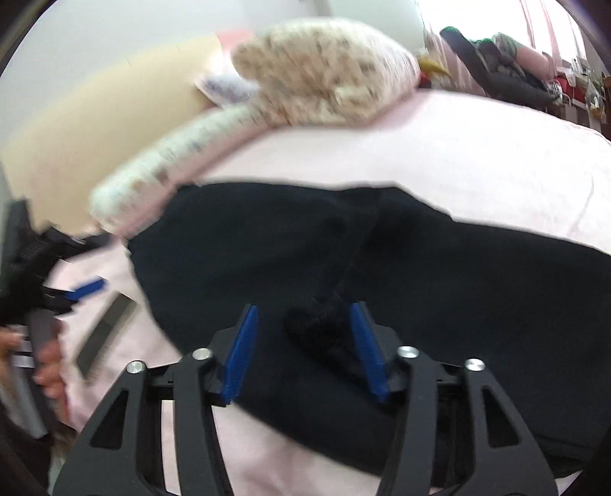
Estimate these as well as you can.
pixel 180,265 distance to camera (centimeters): 24.8
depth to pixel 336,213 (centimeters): 24.3
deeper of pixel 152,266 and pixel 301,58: pixel 301,58
